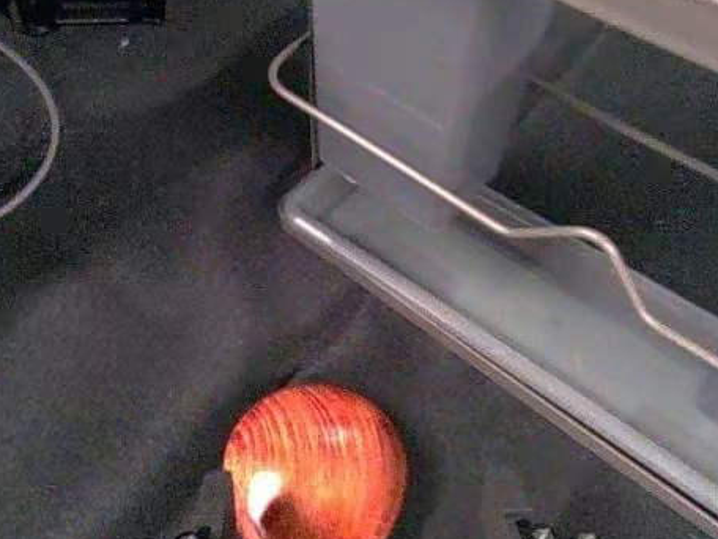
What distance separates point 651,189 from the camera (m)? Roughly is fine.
0.29 m

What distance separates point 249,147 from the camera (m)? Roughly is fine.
0.30 m

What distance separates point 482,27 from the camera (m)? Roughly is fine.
0.15 m

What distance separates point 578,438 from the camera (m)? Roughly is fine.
0.23 m

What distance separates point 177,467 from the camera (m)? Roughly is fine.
0.22 m

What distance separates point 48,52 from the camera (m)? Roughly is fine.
0.33 m

